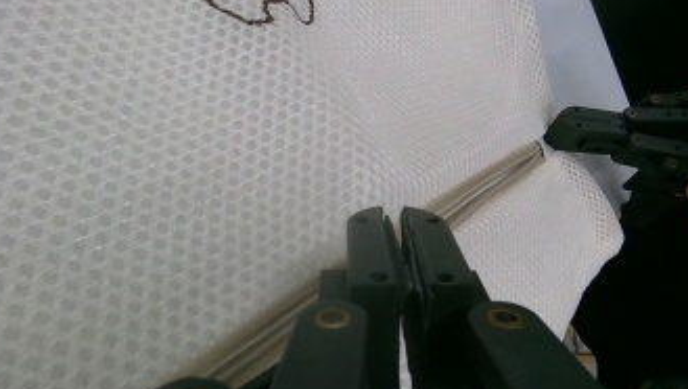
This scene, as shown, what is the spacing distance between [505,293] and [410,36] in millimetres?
120

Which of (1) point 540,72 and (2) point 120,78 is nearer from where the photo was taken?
(2) point 120,78

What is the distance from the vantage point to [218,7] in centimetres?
13.6

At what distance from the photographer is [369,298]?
79mm

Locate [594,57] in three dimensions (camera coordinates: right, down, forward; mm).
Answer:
(214, -117, 389)

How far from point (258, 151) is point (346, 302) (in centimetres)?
6.9

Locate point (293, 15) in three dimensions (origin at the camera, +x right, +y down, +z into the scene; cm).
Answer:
(-1.7, -6.0, 15.6)

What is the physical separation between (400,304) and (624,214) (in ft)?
1.101

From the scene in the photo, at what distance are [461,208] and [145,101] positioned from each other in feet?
0.436

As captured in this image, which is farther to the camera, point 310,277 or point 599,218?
point 599,218

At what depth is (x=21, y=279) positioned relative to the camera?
0.091 metres

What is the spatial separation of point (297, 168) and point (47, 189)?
65 mm

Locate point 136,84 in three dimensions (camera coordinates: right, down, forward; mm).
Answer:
(-51, -27, 115)

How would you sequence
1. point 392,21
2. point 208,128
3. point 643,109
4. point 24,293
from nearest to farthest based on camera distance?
point 24,293 → point 208,128 → point 392,21 → point 643,109

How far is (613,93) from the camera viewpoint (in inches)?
15.87

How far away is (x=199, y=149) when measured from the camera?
0.121m

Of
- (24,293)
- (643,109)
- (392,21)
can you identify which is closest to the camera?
(24,293)

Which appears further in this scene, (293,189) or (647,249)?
(647,249)

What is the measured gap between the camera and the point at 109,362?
9.7cm

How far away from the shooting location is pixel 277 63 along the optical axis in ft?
0.476

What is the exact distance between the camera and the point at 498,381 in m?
0.058

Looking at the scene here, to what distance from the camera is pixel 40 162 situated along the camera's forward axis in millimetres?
98

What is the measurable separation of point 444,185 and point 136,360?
133 millimetres
